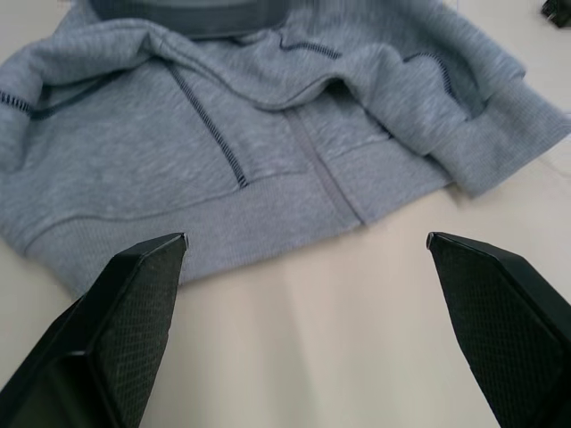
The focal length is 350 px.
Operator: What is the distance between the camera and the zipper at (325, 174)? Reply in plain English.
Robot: It's roughly 22.2 centimetres from the lens.
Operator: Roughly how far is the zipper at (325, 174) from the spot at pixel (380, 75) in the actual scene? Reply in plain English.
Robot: Straight line: 8.6 centimetres.
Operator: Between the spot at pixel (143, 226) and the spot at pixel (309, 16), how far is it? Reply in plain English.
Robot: Just about 21.4 centimetres.
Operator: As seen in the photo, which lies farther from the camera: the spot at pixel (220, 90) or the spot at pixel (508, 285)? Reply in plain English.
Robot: The spot at pixel (220, 90) is further.
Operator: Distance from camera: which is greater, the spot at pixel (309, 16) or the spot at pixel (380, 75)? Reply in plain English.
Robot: The spot at pixel (309, 16) lies farther out.
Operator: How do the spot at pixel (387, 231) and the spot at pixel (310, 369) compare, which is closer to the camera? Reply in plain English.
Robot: The spot at pixel (310, 369) is in front.
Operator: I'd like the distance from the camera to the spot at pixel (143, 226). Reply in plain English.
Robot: Around 18.8 centimetres.
